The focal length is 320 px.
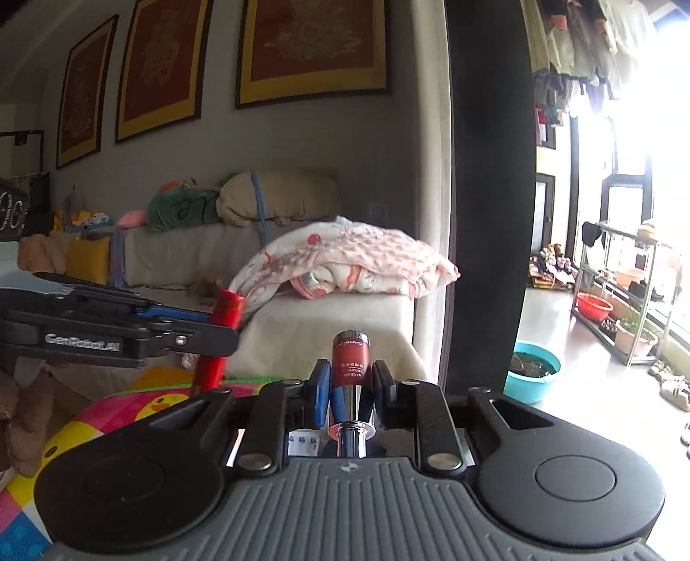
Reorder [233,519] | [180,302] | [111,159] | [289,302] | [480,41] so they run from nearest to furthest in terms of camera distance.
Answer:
[233,519], [289,302], [480,41], [180,302], [111,159]

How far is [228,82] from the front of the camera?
1.179 m

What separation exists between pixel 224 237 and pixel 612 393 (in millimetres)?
1935

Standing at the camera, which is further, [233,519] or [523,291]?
[523,291]

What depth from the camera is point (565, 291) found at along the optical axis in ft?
8.559

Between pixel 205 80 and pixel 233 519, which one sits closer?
pixel 233 519

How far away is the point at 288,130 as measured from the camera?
118.9 cm

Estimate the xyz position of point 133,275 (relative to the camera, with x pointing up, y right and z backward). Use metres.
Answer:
(0.073, -1.017, -1.275)

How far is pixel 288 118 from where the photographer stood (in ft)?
3.855

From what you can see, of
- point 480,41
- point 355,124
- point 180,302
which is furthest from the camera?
point 355,124

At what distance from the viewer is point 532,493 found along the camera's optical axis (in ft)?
0.140

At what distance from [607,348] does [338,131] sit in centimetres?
204.3

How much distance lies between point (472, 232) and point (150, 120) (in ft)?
5.411

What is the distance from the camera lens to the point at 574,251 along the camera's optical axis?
9.171 ft

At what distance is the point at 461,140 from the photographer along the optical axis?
0.782m

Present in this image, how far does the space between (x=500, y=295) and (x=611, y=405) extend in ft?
3.102

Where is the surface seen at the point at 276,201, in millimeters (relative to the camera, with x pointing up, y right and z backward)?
(313, -253, -1074)

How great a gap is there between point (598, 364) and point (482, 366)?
3.508 feet

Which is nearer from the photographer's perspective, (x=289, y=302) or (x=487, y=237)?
(x=289, y=302)

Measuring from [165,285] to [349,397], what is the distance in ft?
4.495

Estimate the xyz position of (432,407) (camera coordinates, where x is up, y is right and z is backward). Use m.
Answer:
(-0.031, 0.022, -0.080)

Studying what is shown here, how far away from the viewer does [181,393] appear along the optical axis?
46.0 centimetres

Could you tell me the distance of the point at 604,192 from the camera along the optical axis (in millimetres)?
2118
